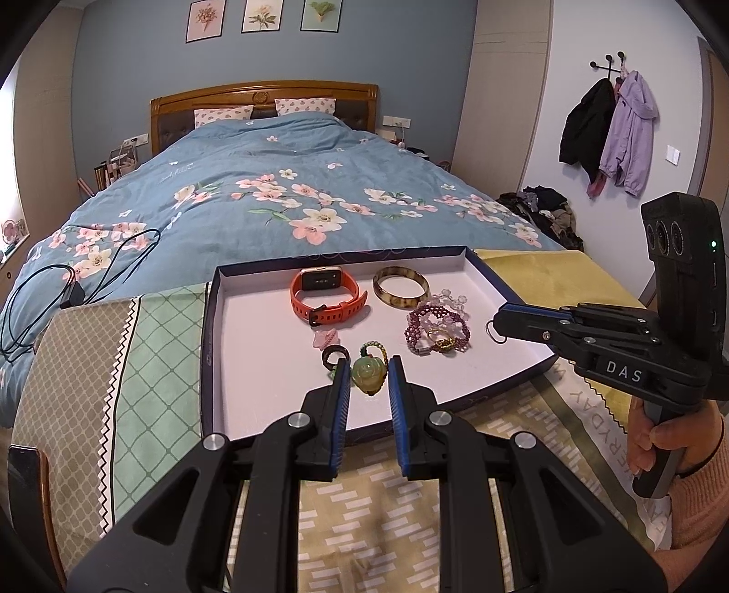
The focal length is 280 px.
Taking depth into account, the spot at (x=324, y=526) and the shallow dark-rimmed tray at (x=209, y=328) are 16.7 cm apart.
The z-distance from the camera to the green jade pendant at (x=367, y=375) is 12.2 cm.
The distance between the lens and the pink charm at (x=325, y=338) is 23.5 cm.
In this image, the depth of the orange watch at (x=325, y=294) is roughly 28.4 cm.
The real-world distance between the green jade pendant at (x=367, y=375) and the orange watch at (x=325, y=294) is approximately 17.1 cm.
Measured from the camera, the shallow dark-rimmed tray at (x=209, y=328) is 19.9 cm away.
Relative to the camera, the blue floral quilt at (x=282, y=200) sits at a depth of 58.9 cm.
The spot at (x=437, y=74) lies at roughly 187.5 cm from the camera.
